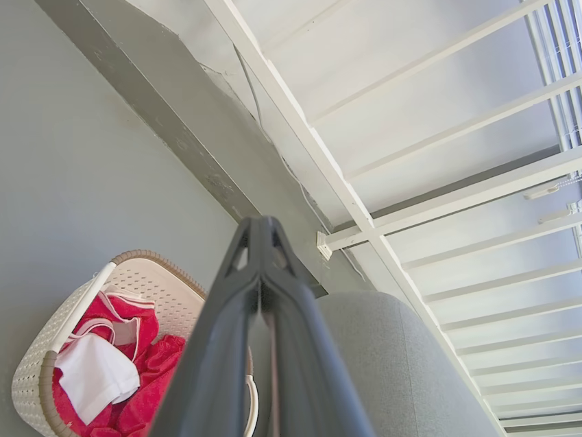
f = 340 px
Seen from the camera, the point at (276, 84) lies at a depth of 74.9 centimetres.
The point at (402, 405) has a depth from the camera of 55.8 centimetres.
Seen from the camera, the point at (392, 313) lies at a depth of 69.5 centimetres.
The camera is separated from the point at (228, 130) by 84.7 centimetres.
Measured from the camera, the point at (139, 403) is 39.7 centimetres away.
